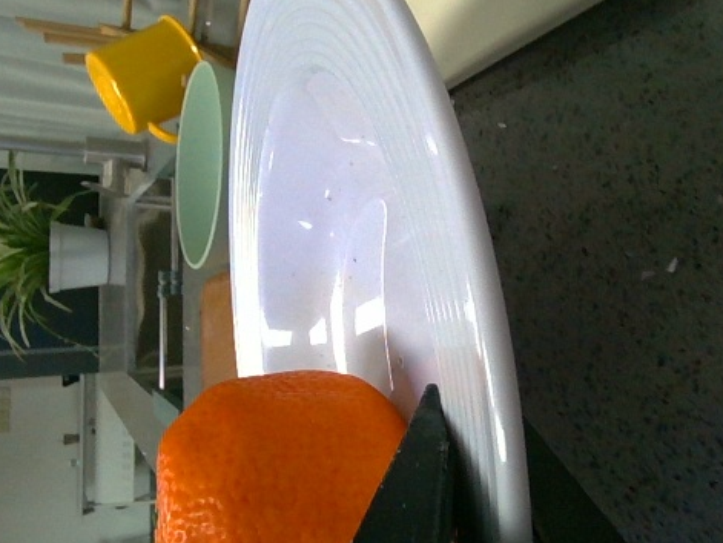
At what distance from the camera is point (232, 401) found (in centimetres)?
14.7

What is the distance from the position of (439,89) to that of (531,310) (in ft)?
0.447

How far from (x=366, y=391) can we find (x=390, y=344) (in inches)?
0.88

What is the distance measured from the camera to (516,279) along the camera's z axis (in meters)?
0.207

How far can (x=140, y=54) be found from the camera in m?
0.465

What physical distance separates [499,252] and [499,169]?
0.097ft

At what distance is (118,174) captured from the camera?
3.412 ft

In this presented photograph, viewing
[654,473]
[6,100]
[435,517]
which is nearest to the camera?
[435,517]

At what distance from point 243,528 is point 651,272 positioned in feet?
0.386

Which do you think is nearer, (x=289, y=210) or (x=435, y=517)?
(x=435, y=517)

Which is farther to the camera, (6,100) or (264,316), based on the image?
(6,100)

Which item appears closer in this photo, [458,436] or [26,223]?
[458,436]

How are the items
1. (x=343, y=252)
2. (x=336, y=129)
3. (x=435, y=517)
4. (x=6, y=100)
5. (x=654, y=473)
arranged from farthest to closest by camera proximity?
(x=6, y=100), (x=343, y=252), (x=336, y=129), (x=654, y=473), (x=435, y=517)

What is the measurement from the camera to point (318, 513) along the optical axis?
0.129 metres

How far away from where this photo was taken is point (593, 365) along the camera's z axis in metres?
0.175

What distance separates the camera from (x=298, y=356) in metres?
0.228

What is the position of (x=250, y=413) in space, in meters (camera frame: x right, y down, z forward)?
(-0.025, 0.033, 0.144)

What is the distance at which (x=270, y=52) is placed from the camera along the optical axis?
0.575ft

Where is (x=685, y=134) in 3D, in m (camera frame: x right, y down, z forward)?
(0.082, -0.035, 0.149)

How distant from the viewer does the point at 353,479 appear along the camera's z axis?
134 millimetres

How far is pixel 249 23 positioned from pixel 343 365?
0.372 feet

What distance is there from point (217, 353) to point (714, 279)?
1.453ft

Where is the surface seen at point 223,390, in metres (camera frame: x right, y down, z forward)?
(-0.034, 0.029, 0.153)
